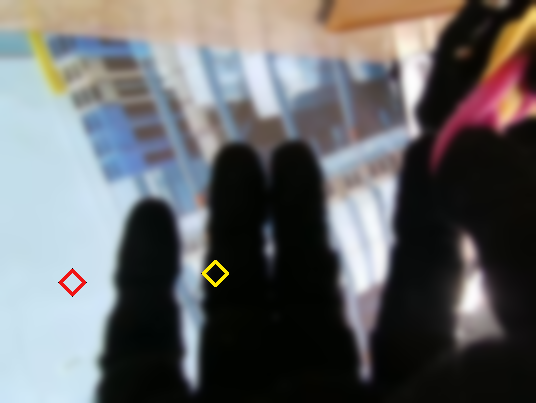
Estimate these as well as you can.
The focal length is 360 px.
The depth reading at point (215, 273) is eleven centimetres.
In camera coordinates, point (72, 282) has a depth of forty centimetres.
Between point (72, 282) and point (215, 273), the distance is thirty-five centimetres.
